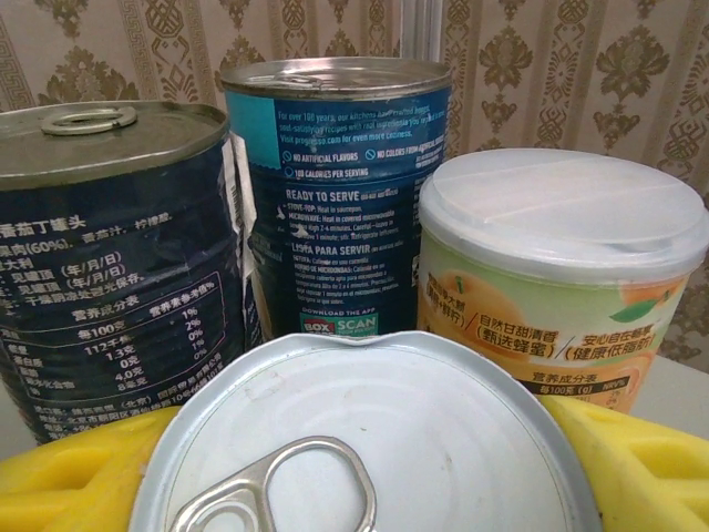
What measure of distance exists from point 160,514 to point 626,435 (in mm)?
79

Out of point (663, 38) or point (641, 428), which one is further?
point (663, 38)

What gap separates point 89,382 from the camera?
9.9 cm

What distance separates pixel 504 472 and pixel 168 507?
0.057 meters

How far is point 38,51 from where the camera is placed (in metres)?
0.279

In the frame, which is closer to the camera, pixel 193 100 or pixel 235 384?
pixel 235 384

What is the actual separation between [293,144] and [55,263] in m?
0.074

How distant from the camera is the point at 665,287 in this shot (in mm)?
99

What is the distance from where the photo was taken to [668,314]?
10.8 centimetres

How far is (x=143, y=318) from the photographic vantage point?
0.098m

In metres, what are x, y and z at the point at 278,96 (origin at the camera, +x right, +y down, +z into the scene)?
(-0.024, -0.051, 0.129)

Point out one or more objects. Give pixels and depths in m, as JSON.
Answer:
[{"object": "short white-lidded can", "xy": [377, 426], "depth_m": 0.081}]

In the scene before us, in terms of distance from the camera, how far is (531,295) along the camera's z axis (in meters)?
0.101

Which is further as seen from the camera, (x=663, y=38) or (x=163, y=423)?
(x=663, y=38)

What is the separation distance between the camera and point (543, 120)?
0.541 meters

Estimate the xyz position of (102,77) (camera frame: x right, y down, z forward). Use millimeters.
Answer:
(-187, -138, 312)

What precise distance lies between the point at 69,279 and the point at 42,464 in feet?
0.113

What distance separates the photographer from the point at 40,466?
0.071 meters
